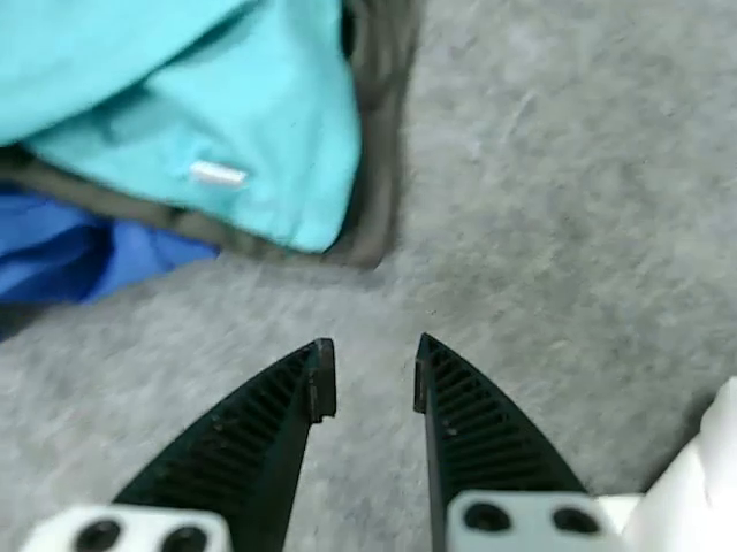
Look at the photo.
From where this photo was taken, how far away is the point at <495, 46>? 17.9 centimetres
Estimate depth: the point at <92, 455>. 18.1 centimetres
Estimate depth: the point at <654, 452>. 19.4 centimetres
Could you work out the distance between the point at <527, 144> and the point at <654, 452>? 12.2 centimetres
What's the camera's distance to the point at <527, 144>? 18.3 centimetres
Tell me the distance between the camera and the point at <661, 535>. 18.5 centimetres
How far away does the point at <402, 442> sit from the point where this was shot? 18.6 centimetres
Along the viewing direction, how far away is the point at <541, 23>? 18.0 centimetres
